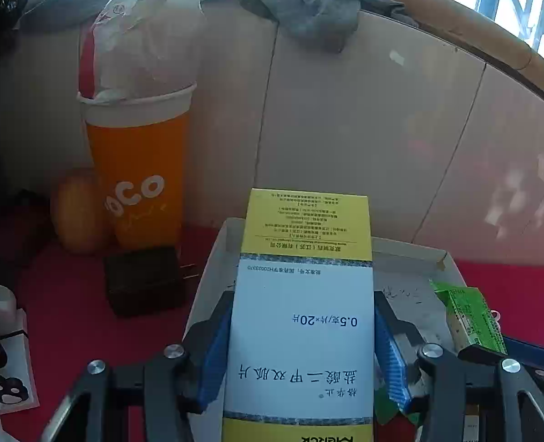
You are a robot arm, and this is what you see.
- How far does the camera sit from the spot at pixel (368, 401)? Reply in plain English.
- About 8.1 centimetres from the camera.
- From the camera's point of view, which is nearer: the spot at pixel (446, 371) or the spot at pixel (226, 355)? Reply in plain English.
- The spot at pixel (446, 371) is nearer the lens.
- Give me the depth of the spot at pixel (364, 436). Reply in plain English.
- Close to 7.4 centimetres.
